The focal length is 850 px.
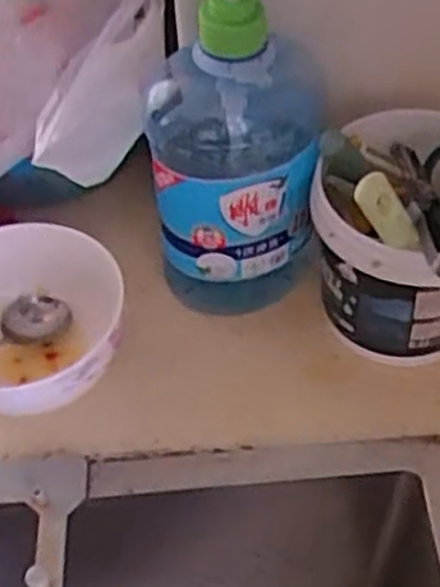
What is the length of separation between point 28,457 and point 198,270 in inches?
6.19

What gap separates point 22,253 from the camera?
1.851 ft

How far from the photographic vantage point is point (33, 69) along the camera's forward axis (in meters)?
0.587

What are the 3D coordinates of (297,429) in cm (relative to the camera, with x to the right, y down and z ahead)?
(4.9, 8.5, 52.5)

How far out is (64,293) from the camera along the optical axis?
1.883 ft

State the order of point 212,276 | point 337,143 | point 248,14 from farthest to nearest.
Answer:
1. point 212,276
2. point 337,143
3. point 248,14

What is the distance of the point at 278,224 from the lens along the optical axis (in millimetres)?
530

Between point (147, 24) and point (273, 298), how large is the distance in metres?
0.211

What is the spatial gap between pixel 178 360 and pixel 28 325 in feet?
0.328

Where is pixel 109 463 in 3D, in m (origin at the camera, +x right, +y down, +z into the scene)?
(-0.067, 0.103, 0.513)

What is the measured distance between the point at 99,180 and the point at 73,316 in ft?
0.329

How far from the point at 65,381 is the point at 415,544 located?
0.320 meters

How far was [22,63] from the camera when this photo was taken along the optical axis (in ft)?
1.918

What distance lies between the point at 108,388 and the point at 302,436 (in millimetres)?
130

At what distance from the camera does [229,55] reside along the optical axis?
458 millimetres

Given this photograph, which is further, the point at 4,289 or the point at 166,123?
the point at 4,289

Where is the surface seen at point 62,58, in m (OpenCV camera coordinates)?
(-0.112, -0.168, 0.622)

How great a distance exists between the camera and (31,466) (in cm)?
51.3

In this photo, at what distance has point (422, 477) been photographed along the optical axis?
0.498 meters

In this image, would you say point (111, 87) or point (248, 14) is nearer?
point (248, 14)

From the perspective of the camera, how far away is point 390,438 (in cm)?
51.2

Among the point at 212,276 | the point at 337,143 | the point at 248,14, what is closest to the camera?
the point at 248,14

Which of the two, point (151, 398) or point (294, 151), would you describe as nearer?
point (294, 151)
